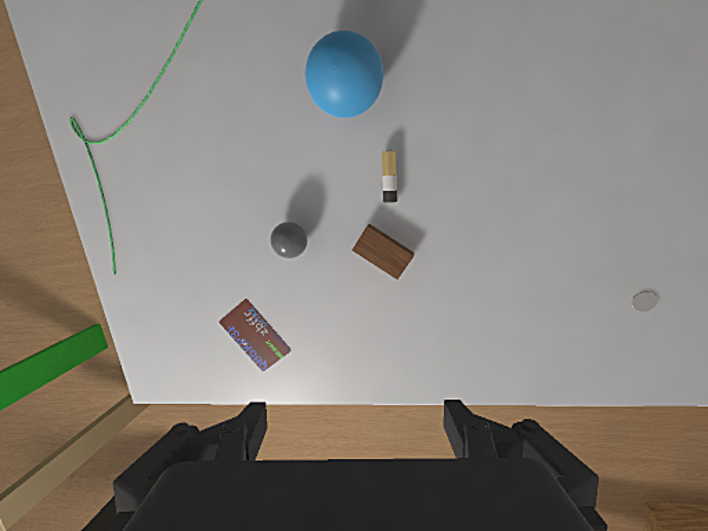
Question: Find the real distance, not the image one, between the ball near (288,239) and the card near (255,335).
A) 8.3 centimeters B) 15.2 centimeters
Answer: B)

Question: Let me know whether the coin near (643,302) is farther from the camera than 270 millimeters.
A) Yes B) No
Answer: A)

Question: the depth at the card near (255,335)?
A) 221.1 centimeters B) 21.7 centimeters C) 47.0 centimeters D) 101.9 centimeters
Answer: C)

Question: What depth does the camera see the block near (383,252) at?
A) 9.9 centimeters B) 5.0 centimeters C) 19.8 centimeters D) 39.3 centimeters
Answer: D)

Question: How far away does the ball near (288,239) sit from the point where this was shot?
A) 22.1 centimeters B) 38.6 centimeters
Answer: B)

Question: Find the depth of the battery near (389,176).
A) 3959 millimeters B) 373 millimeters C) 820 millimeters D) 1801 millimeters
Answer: B)

